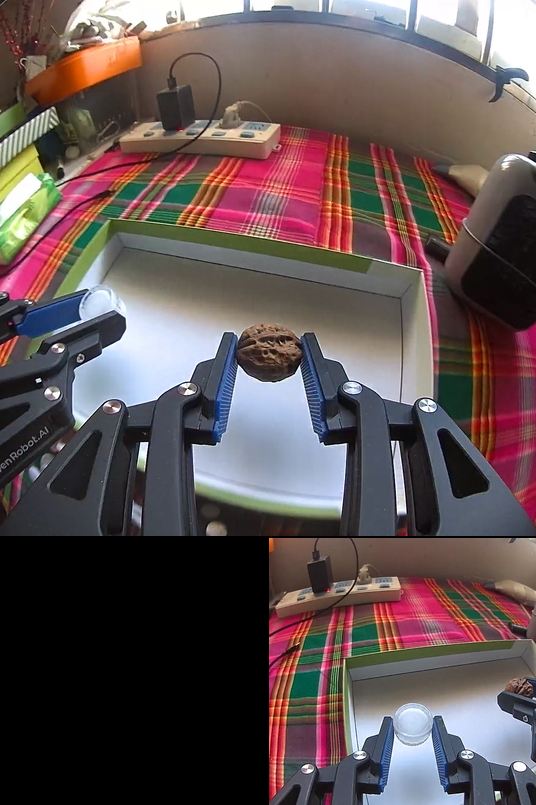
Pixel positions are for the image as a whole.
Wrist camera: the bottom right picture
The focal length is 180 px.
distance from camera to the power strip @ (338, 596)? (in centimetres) Around 27.7 centimetres.
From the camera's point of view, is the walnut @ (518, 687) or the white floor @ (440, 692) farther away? the white floor
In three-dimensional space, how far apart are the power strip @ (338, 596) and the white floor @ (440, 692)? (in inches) Best guess: 9.5 inches.
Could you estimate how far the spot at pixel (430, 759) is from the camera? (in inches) Close to 5.2 inches.
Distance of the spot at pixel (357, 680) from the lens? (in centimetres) The depth is 17.9 centimetres.
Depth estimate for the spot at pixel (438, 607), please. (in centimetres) Approximately 29.9 centimetres.
